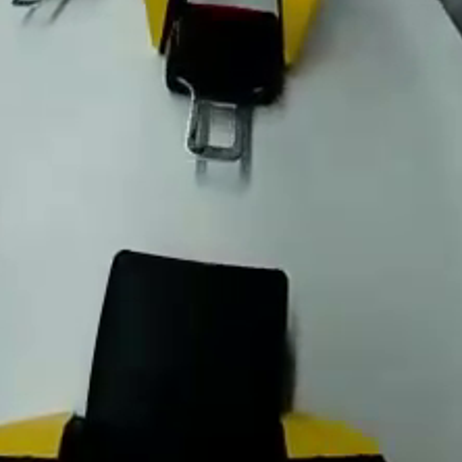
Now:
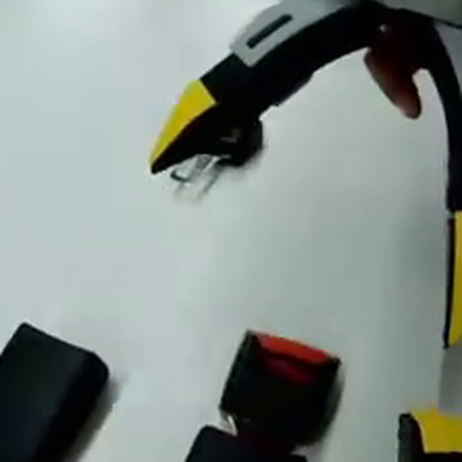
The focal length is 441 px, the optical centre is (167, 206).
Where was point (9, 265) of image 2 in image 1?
out of view
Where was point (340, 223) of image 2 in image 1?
hidden
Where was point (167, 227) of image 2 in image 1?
[18, 59]
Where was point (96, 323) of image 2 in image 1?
out of view
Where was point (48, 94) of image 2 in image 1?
out of view
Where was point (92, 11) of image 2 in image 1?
out of view
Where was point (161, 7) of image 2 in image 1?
out of view
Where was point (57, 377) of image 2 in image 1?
out of view
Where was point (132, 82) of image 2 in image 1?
out of view
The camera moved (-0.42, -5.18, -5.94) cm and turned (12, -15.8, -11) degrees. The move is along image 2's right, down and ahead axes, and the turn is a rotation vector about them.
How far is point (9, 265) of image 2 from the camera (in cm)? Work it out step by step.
Match in image 1: out of view, so can't triangulate
Depth ≈ 28.8 cm
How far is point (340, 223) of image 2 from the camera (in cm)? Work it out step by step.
Match in image 1: hidden, so can't triangulate
Depth ≈ 27.8 cm
